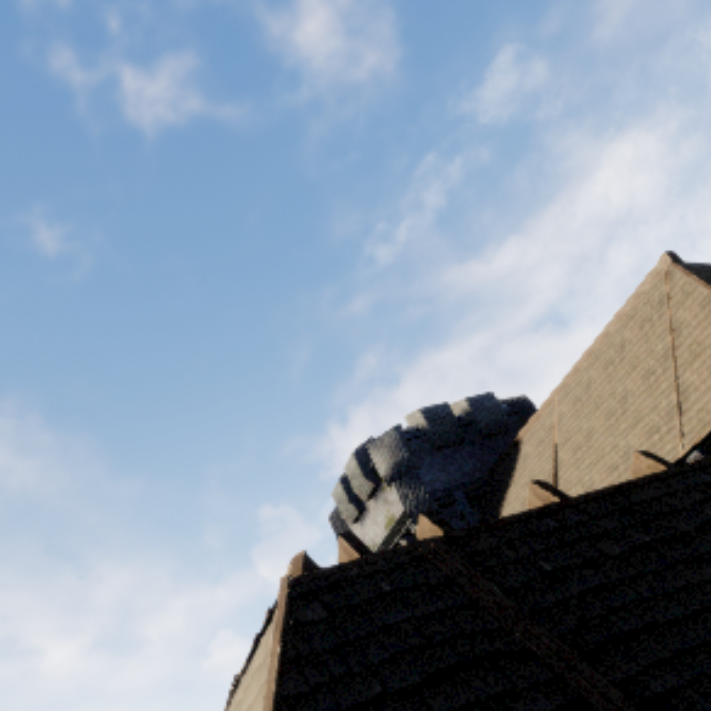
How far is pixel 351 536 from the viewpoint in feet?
23.1

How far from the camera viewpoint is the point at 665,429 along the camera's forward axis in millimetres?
20070

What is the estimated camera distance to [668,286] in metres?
22.6

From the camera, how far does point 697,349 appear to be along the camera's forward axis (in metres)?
20.0

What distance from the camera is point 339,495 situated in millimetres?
34395

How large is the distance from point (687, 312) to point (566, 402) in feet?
20.3

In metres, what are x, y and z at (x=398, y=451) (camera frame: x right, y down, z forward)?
(1.57, 3.96, 30.71)

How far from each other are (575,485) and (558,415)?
3.59m

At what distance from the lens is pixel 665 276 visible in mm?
22926

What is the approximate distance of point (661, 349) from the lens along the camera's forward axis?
71.5 ft

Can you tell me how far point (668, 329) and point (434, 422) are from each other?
11601 millimetres

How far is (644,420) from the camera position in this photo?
21.3 m

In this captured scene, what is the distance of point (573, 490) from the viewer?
77.9 feet

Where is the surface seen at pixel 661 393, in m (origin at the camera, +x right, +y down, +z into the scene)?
(7.49, 1.20, 20.95)

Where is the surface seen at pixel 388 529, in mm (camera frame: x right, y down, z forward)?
(1313, 7363, 31954)
